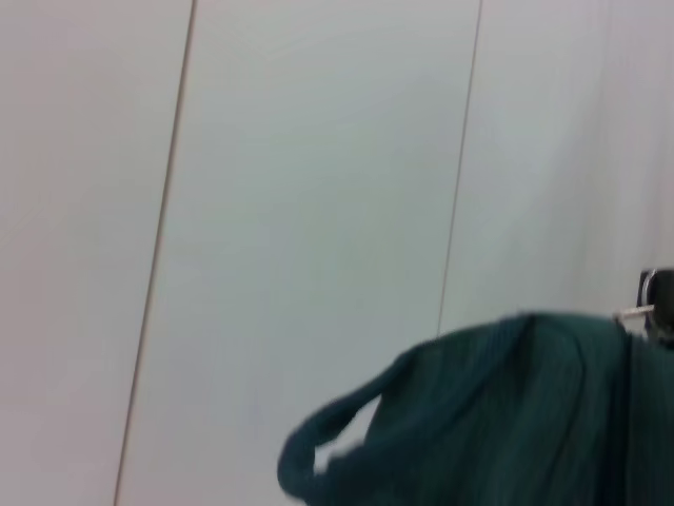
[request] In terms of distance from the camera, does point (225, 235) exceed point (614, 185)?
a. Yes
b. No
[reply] b
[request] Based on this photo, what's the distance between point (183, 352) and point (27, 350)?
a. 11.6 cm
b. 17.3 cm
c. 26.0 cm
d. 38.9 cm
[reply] a
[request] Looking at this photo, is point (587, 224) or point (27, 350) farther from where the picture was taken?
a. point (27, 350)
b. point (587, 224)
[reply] b
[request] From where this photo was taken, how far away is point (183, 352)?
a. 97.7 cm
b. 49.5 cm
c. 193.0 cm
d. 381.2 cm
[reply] b
